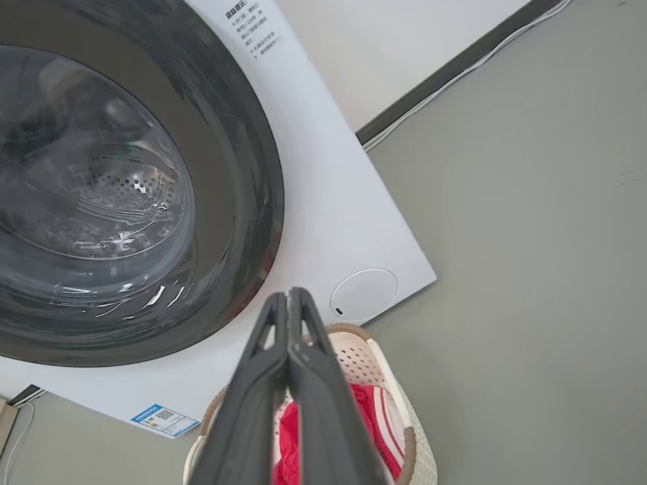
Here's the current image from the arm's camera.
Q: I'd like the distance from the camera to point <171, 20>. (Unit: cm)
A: about 30.3 cm
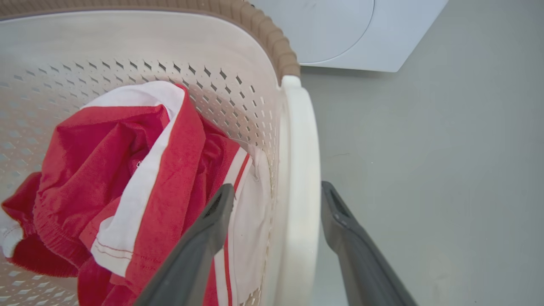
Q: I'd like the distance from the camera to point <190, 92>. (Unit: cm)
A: about 18.8 cm
